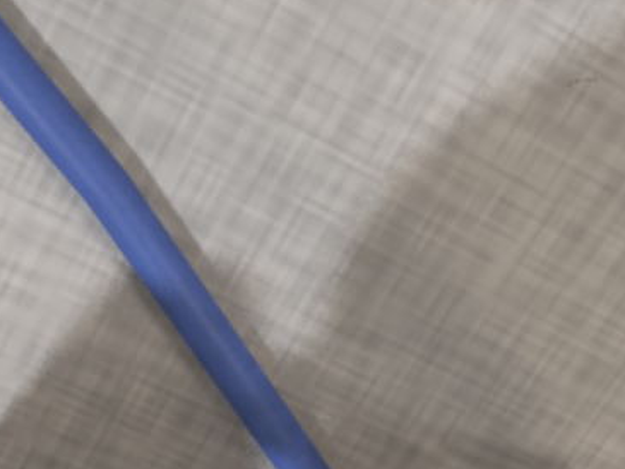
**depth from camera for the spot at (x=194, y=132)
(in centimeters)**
8.2

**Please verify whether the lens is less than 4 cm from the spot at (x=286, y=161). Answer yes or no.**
no

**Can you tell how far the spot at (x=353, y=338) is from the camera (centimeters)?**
9.4

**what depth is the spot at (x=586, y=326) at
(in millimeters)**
100

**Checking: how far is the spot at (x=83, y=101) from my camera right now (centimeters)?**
7.8

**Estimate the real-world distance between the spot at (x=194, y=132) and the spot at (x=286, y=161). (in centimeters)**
1.1

